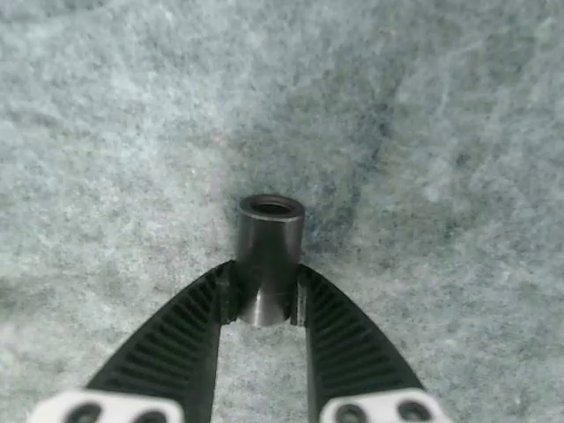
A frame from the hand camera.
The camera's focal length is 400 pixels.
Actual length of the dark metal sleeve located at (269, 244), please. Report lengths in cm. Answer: Estimated 3.8cm.
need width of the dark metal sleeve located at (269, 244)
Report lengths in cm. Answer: About 1.7cm across.
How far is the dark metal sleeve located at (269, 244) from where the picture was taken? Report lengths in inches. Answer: I'd estimate 4.1in.
